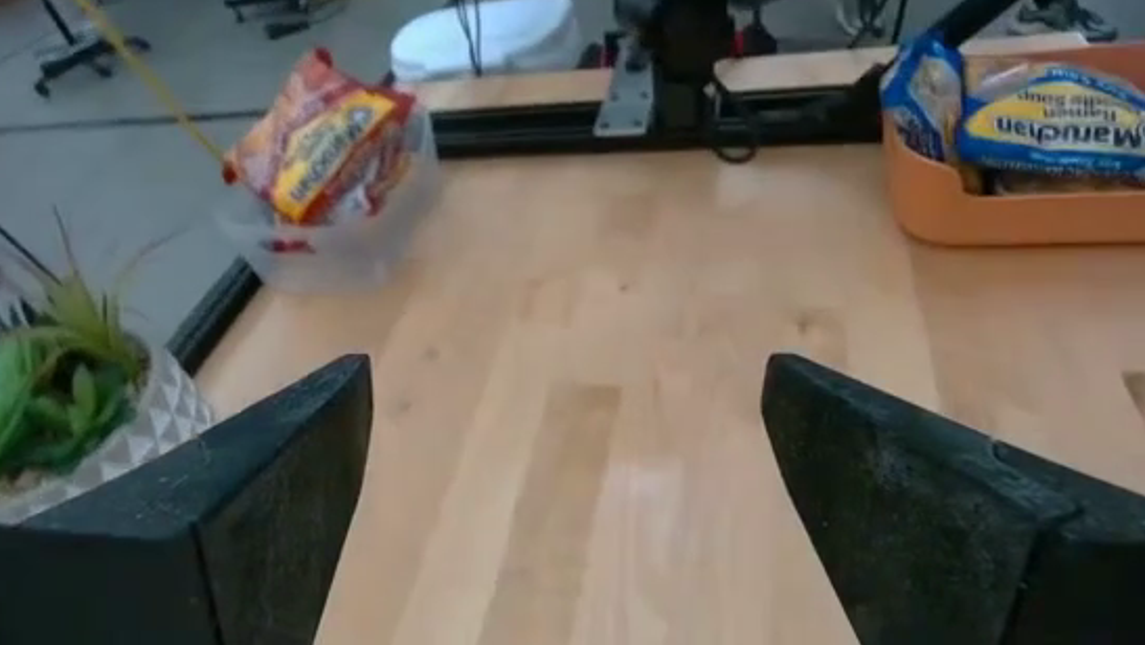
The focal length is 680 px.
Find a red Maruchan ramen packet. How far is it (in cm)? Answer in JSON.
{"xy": [321, 158], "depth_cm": 53.9}
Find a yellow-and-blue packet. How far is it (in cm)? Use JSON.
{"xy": [1060, 120], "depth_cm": 43.1}
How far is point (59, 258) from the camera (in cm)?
249.6
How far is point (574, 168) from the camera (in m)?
0.66
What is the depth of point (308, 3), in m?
4.22
